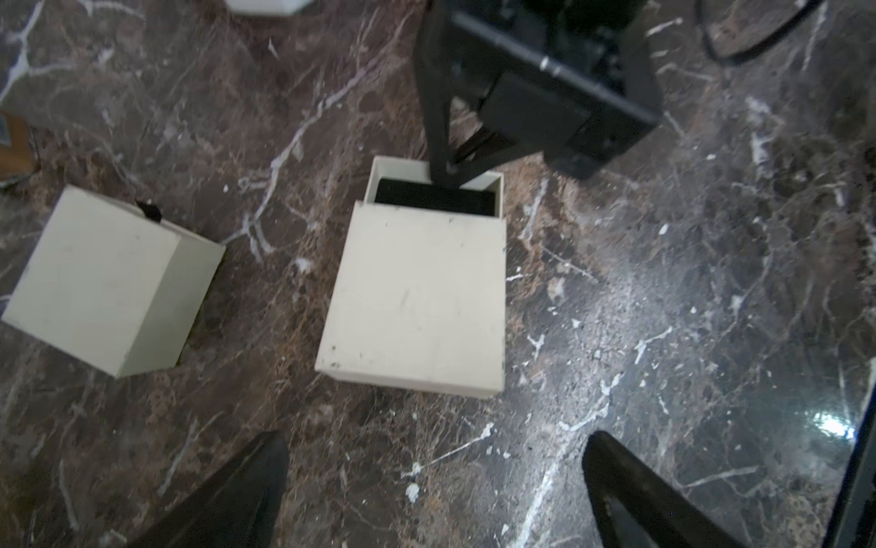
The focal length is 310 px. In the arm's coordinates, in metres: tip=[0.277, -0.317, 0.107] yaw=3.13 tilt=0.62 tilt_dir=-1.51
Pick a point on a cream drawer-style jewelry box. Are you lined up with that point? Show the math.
Cream drawer-style jewelry box: pixel (417, 294)
Going straight down, the gripper lands at: (442, 385)
Error right in the picture ≈ -0.010 m
Error up in the picture ≈ 0.048 m
Picture right, in the arm's axes = (cos(yaw), sin(yaw)) = (cos(3.13), sin(3.13)) = (-1.000, 0.012)
Picture up, in the arm's axes = (-sin(yaw), cos(yaw)) = (-0.012, -1.000)
Move = error right × picture right + error up × picture up = -0.010 × (-1.000, 0.012) + 0.048 × (-0.012, -1.000) = (0.009, -0.048) m
Goal = tip + move = (0.277, -0.317) + (0.009, -0.048) = (0.286, -0.365) m
Length of the move = √(0.009² + (-0.048)²) = 0.049 m
Lined up (within 0.02 m)? 0.049 ≥ 0.02, so no
